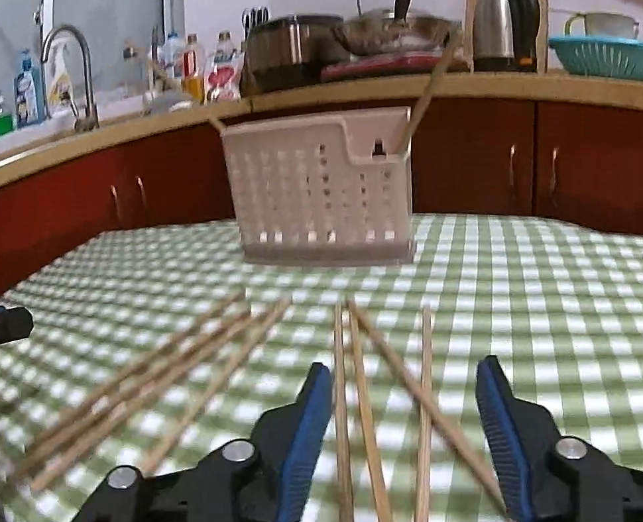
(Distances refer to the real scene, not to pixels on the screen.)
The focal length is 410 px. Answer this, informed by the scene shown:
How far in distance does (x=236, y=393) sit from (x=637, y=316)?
29.7 centimetres

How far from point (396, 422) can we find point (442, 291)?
0.152 metres

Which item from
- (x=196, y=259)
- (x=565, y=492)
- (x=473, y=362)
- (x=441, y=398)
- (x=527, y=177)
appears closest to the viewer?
(x=565, y=492)

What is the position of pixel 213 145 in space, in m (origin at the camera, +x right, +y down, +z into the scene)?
(-0.276, -0.282, 0.958)

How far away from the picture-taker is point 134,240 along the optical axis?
23.90 inches

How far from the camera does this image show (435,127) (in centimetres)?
68.3

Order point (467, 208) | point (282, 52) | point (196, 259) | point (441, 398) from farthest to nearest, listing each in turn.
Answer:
point (282, 52)
point (467, 208)
point (196, 259)
point (441, 398)

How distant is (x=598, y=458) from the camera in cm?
6.1

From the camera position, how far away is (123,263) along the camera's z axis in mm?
513

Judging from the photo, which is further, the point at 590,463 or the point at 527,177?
the point at 527,177

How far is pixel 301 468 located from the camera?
0.083 meters

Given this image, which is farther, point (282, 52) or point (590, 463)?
point (282, 52)

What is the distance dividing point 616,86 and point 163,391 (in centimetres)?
64.6

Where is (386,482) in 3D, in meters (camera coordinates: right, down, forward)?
(0.026, 0.103, 0.168)

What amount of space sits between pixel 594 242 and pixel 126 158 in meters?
0.865

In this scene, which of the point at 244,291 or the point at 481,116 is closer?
the point at 244,291

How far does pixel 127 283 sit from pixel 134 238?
0.196 m

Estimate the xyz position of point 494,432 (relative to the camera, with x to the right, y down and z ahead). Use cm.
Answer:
(4.2, 4.3, 8.8)

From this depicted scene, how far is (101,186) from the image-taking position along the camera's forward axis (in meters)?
0.765

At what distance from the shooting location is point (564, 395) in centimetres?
19.2

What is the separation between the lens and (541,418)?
3.17 inches

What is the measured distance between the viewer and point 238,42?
50.75 inches

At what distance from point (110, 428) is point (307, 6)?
1.667m
